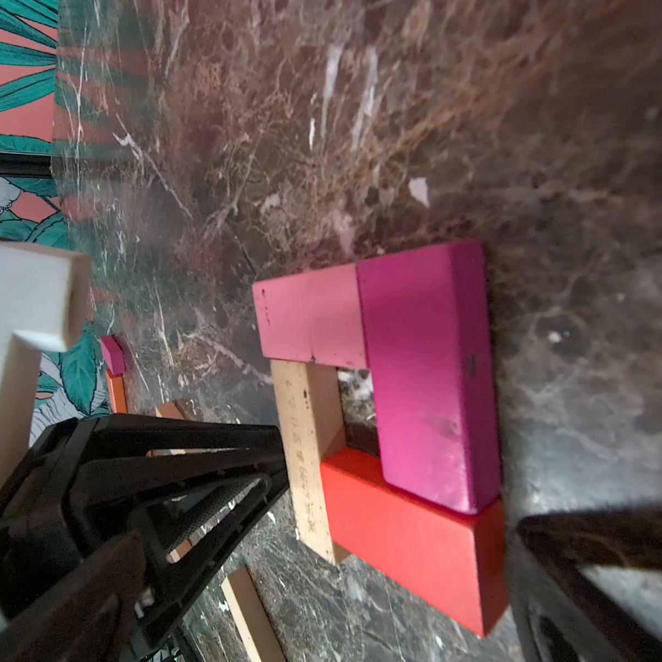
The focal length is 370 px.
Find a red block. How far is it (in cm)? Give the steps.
Location: (416, 544)
Endpoints: (323, 460), (503, 578)
Span in pixels = sqrt((503 - 323)^2 + (578 - 460)^2) = 215 px
Physical span: about 6.2 cm
Distance from the camera = focal length * physical span / span in pixels = 370 * 6.2 / 215 = 10.7 cm
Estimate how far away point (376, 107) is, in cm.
10.5
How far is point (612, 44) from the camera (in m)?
0.065
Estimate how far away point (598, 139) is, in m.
0.068
